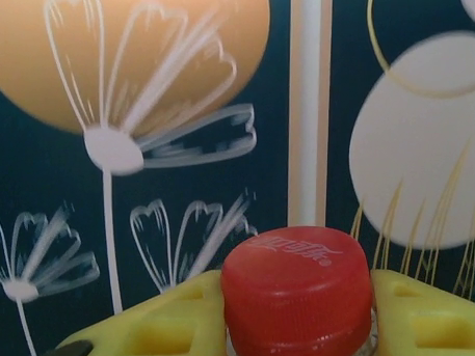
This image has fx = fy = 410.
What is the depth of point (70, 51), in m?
0.359
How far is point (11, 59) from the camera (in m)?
0.349
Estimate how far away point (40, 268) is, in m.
0.387
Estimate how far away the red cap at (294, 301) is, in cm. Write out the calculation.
Real size ≈ 2.8 cm
Endpoints: (225, 309), (371, 293)
Size in the image = √((371 - 225)² + (309 - 293)²) = 147 px
Depth = focal length · real size / size in the image = 410 · 2.8 / 147 = 7.8 cm
